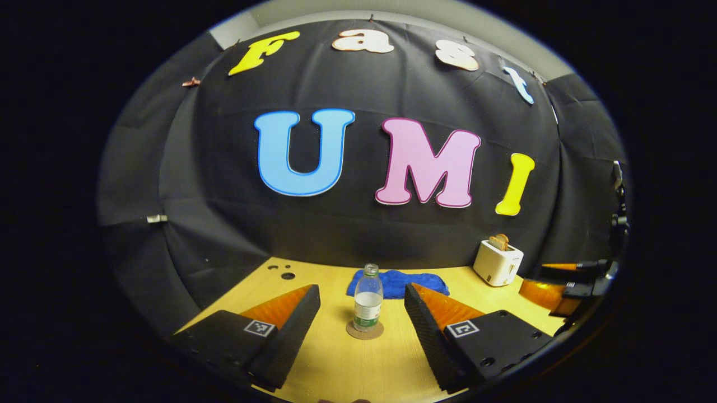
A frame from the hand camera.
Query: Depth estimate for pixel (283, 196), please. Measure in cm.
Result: approx. 61.4 cm
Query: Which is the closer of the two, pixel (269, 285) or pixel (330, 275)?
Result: pixel (269, 285)
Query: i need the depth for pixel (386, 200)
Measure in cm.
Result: approx. 61.1 cm
